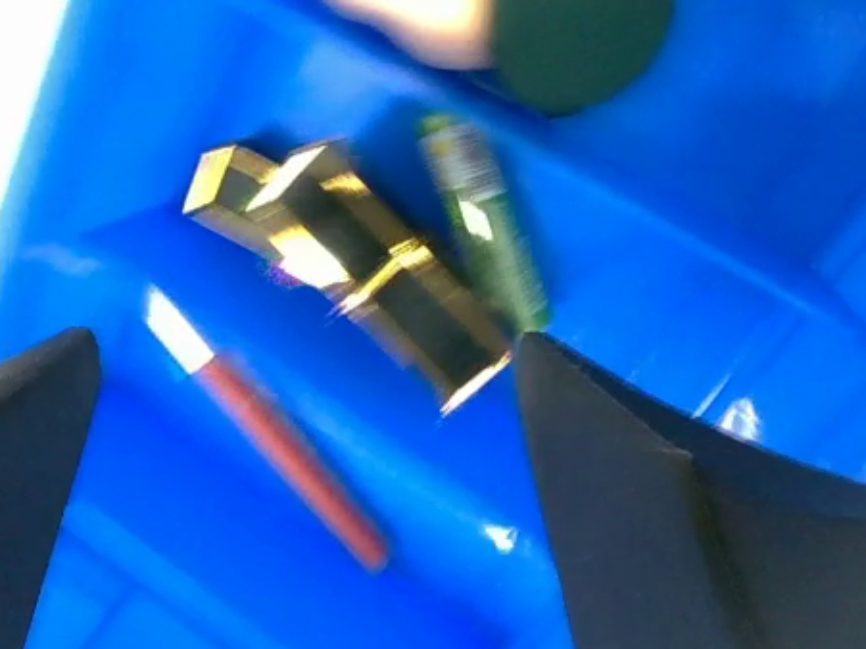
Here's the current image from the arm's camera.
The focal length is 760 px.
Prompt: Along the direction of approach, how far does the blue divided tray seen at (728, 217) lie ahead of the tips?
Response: 6.1 centimeters

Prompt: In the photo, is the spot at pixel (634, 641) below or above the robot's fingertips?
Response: below

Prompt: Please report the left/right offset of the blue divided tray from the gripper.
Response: right: 11.5 centimeters

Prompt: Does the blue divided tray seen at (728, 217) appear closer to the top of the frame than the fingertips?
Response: yes

